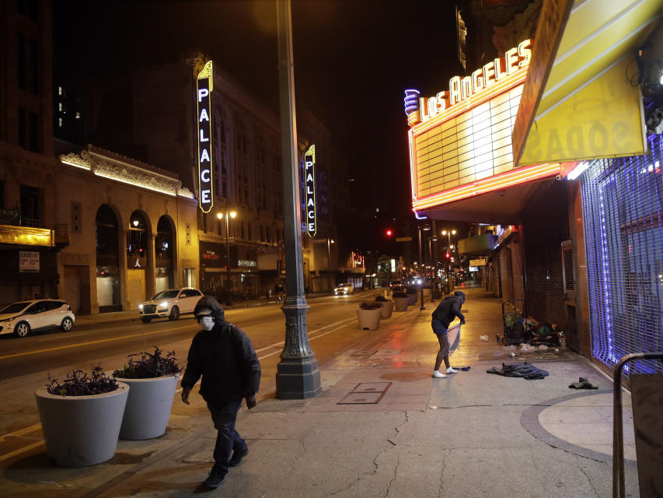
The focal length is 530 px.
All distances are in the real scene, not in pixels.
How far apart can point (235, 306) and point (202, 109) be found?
16.2m

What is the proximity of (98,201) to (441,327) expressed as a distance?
102 ft

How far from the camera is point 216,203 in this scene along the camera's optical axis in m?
49.8

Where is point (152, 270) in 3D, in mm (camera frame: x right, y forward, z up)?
(-13524, 39957, -1619)

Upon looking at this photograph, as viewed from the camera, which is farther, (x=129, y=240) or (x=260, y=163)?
(x=260, y=163)

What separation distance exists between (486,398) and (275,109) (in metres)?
62.4

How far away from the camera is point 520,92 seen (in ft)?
35.9

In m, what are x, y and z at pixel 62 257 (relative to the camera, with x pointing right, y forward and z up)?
(-16.27, 31.89, -0.50)

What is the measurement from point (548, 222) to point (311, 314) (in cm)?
1699

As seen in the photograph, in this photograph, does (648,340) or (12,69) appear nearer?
(648,340)

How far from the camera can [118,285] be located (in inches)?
1464

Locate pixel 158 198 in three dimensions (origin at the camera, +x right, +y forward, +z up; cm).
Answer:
(-1345, 4099, 394)

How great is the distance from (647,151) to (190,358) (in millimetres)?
5352

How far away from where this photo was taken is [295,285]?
341 inches

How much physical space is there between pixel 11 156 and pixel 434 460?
103 feet

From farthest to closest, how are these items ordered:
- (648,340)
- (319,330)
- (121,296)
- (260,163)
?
(260,163) → (121,296) → (319,330) → (648,340)

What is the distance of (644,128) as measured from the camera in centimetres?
574

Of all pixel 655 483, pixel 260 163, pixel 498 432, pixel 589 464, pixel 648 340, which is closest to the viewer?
pixel 655 483

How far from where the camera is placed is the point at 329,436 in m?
6.18

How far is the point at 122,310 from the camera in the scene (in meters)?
36.8

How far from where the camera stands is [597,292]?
9.33m

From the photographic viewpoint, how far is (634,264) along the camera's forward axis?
7319 millimetres

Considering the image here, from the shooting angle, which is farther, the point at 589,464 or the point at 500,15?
the point at 500,15
